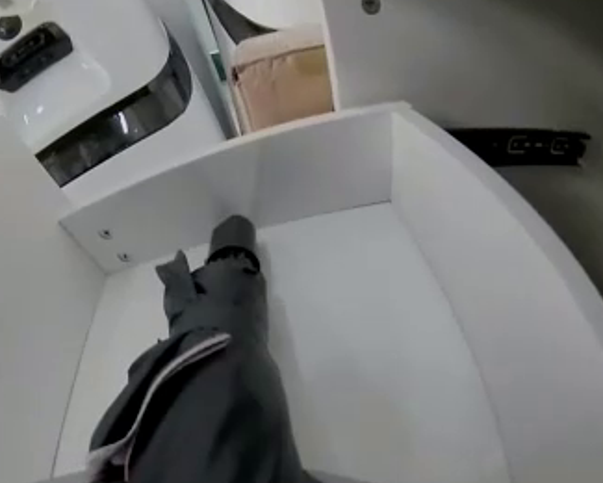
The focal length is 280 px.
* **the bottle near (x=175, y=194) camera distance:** Not found.
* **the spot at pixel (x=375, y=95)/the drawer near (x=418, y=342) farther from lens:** The spot at pixel (x=375, y=95).
